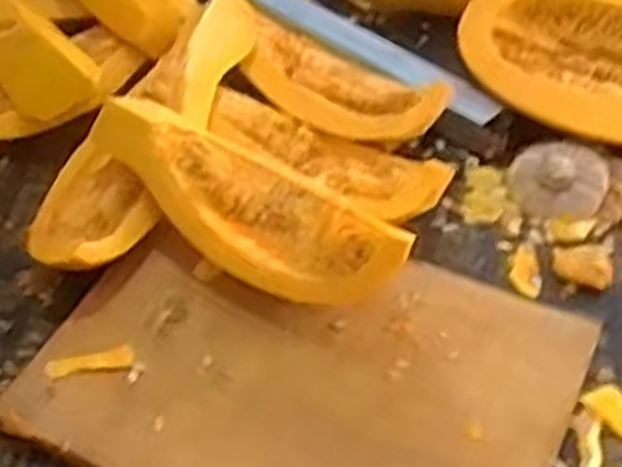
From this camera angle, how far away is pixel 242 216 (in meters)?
0.812

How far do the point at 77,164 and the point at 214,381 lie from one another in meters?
0.262

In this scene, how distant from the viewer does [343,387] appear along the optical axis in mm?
736

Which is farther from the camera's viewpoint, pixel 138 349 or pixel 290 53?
pixel 290 53

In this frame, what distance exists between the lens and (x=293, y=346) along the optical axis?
760mm

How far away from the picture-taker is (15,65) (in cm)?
93.1

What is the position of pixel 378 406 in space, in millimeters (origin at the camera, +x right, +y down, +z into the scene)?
(47, 124, 726)

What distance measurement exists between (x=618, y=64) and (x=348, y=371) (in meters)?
0.417

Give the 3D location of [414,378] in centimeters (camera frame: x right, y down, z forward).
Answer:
(7.5, 10.7, 74.8)

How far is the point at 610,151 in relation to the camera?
924 millimetres

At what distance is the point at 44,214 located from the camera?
33.81 inches

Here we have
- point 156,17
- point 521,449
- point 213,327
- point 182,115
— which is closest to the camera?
point 521,449

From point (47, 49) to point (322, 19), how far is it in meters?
0.284

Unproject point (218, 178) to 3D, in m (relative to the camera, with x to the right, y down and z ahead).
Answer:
(-0.077, -0.045, 0.816)

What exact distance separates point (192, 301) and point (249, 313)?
4.9 centimetres

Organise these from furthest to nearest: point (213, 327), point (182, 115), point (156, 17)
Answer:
point (156, 17)
point (182, 115)
point (213, 327)

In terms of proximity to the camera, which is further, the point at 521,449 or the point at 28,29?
the point at 28,29

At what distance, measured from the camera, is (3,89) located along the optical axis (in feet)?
3.073

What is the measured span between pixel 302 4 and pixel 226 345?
0.447 metres

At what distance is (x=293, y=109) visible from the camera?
938 mm

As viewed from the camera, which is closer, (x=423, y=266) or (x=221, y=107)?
(x=423, y=266)

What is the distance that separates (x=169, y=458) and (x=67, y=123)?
1.171 ft

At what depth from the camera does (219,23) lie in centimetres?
96.9
